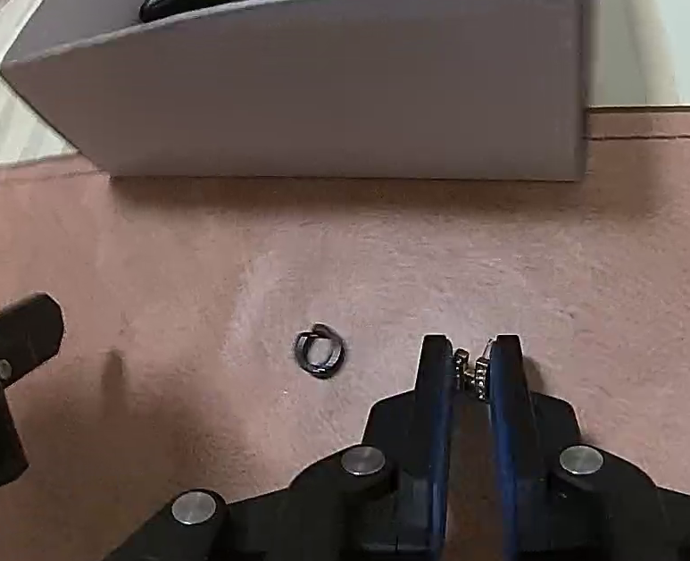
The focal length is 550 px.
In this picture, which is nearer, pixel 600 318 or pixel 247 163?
pixel 600 318

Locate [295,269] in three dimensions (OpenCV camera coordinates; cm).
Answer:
(-1.4, -0.3, 16.1)

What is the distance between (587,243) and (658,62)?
70 mm

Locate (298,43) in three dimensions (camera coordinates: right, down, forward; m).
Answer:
(-0.012, -0.051, 0.114)

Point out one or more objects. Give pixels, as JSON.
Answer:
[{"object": "tiny metal earring", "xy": [471, 372]}]

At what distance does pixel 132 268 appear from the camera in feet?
0.61

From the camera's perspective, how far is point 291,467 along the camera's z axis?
0.456ft

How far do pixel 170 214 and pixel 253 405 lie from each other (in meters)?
0.08

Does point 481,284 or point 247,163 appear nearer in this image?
point 481,284

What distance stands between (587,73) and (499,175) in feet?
0.15

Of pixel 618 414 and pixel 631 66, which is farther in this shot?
pixel 631 66

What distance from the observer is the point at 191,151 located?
0.561 feet

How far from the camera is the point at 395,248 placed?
0.499ft

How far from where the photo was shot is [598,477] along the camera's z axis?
7.0 cm

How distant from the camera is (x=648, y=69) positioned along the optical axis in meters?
0.14

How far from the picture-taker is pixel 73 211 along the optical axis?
211 millimetres

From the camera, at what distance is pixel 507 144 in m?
0.13

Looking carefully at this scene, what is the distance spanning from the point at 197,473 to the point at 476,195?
0.11 m
